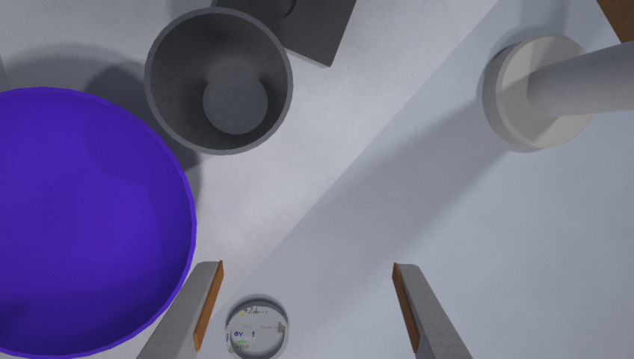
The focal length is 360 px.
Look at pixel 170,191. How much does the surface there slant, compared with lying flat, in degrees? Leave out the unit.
41
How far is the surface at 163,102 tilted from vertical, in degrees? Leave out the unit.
8
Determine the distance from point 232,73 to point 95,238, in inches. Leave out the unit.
6.3
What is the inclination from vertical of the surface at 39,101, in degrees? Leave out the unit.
23
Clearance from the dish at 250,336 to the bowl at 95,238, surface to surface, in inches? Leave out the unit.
2.3
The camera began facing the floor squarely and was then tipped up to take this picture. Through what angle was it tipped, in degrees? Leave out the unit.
9
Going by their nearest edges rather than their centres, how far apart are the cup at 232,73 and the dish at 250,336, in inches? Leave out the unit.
5.1
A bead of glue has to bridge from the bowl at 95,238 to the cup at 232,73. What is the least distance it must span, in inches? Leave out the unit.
0.6
